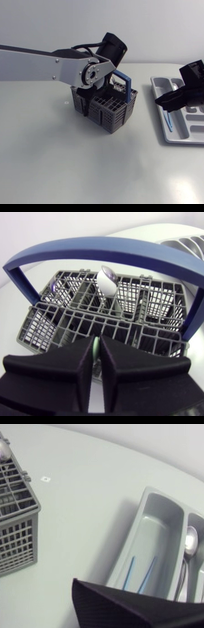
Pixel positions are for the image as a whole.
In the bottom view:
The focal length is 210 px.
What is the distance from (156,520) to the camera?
401 mm

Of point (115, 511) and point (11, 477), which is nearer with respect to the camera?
point (11, 477)

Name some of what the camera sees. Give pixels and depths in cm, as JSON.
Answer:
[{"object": "metal spoon", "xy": [189, 545], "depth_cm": 36.0}]

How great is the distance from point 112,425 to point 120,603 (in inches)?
23.15

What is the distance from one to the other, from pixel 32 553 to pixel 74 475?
0.240m

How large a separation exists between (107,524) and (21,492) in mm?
192

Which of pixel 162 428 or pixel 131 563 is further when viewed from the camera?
pixel 162 428

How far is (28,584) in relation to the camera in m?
0.265

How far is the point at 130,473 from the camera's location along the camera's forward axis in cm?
49.8

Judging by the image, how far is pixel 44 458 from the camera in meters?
0.465

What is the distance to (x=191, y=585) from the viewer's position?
12.54 inches

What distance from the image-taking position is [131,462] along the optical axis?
21.04 inches

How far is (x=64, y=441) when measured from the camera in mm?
538

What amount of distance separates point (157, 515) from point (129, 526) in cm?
6.5

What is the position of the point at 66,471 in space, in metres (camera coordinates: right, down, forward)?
(-0.075, -0.122, 0.446)

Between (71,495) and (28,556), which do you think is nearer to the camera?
(28,556)

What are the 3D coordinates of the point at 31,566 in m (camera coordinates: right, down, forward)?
(-0.102, 0.059, 0.285)

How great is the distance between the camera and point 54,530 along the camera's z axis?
337mm
